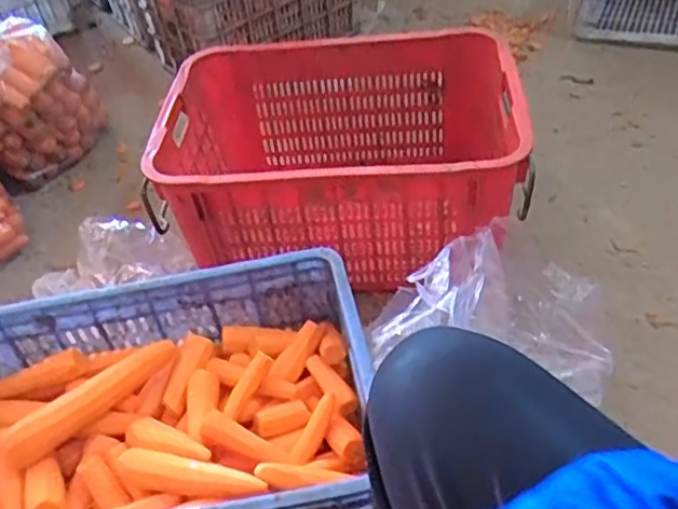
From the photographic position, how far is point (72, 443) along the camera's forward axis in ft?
3.010

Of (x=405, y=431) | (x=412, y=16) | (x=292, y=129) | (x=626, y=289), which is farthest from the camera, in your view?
(x=412, y=16)

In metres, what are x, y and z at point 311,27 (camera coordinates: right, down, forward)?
(-0.084, -0.693, 2.126)

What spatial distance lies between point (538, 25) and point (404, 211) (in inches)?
55.41

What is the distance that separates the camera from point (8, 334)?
96.0cm

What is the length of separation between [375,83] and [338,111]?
10.7cm

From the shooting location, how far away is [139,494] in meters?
0.836

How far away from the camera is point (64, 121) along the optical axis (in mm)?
1667

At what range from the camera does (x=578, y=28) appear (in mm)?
2278

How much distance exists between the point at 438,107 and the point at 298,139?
32.0 cm

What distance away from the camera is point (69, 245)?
4.923 ft

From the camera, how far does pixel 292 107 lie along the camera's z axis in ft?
5.009

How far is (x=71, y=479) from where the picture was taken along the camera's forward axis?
87.0cm

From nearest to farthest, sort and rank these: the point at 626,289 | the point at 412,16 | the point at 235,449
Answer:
the point at 235,449
the point at 626,289
the point at 412,16

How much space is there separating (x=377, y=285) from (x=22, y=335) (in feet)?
1.910

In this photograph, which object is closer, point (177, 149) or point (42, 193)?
point (177, 149)

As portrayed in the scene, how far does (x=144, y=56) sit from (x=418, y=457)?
6.813 feet

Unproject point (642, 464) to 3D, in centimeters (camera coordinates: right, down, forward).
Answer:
(14.6, 10.1, 33.6)

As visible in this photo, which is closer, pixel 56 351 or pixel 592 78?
pixel 56 351

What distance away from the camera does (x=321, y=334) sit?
951mm

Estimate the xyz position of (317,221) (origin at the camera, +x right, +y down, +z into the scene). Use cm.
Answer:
(-3.4, -5.4, 114.3)

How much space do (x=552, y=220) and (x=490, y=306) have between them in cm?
39.2

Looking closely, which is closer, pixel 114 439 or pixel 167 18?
pixel 114 439
